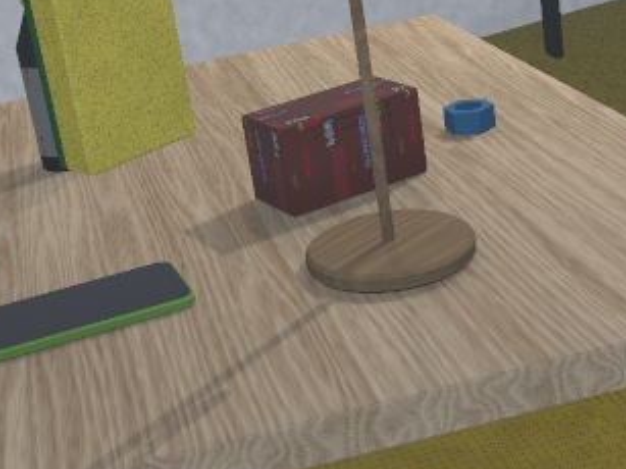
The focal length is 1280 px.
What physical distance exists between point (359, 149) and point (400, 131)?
39 mm

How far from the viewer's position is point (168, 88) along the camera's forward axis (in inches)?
26.75

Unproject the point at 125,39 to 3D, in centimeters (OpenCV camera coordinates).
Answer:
(-9.7, -10.1, 65.4)

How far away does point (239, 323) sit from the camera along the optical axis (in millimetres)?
823

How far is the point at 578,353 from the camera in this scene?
724 mm

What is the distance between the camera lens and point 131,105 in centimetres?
66.4

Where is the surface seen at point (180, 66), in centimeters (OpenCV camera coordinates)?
(-7.2, -9.1, 68.3)

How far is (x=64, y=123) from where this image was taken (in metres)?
0.654

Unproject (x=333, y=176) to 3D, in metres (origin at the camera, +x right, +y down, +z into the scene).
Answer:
(0.016, -0.045, 0.991)

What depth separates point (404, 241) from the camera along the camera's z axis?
0.872 metres

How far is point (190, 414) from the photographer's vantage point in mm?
721

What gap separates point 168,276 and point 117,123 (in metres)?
0.247

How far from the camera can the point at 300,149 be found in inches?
38.18

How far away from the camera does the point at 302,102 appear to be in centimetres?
101.6
